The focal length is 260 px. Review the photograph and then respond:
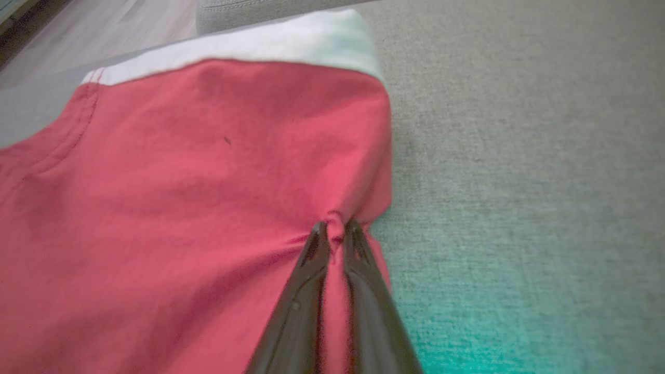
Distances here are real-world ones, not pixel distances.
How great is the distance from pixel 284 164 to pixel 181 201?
1.74 inches

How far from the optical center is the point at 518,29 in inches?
6.15

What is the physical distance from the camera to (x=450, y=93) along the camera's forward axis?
5.25 inches

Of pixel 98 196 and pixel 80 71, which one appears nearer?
pixel 98 196

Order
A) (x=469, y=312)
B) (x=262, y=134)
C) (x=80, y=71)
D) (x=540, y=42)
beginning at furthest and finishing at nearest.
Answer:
(x=80, y=71) > (x=540, y=42) > (x=262, y=134) > (x=469, y=312)

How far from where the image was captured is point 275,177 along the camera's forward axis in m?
0.10

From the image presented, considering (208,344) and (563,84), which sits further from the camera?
(563,84)

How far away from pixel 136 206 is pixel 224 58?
0.235ft

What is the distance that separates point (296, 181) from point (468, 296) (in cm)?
7.7

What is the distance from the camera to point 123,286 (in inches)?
3.72

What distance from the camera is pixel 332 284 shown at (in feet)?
0.24

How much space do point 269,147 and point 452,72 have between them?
11.2cm

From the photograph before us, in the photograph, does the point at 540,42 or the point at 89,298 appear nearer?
the point at 89,298

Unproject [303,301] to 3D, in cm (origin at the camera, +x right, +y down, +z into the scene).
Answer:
(-0.8, 2.5, 6.7)

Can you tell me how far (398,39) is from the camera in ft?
0.54

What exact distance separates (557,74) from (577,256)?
4.05 inches

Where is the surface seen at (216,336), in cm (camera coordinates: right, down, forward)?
(-4.0, 4.5, 8.8)

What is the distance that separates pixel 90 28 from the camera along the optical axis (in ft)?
4.16

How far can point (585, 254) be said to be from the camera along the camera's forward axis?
0.09 m

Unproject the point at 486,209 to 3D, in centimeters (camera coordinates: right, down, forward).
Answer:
(6.1, 0.1, 10.2)

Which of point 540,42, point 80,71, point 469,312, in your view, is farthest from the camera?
point 80,71

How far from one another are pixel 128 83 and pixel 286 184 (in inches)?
3.86

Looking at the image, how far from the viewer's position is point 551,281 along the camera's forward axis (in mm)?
88
